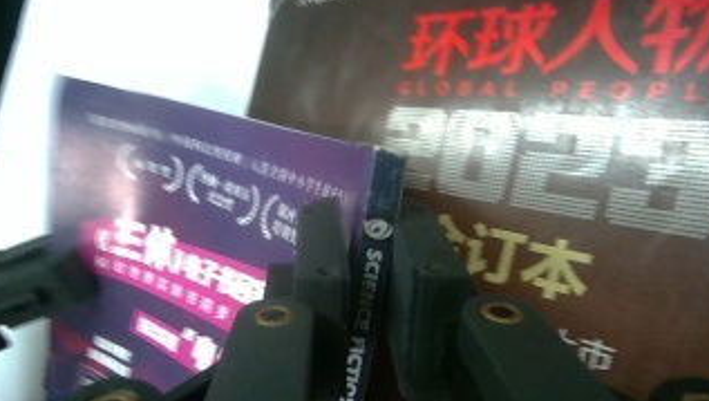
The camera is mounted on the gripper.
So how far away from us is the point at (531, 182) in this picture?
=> About 0.115 metres.
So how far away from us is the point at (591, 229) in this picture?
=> About 0.105 metres.
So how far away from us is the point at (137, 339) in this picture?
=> About 0.186 metres.
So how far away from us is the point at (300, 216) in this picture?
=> About 0.097 metres.
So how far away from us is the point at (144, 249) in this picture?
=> About 0.187 metres.
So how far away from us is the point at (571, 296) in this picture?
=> About 0.105 metres.
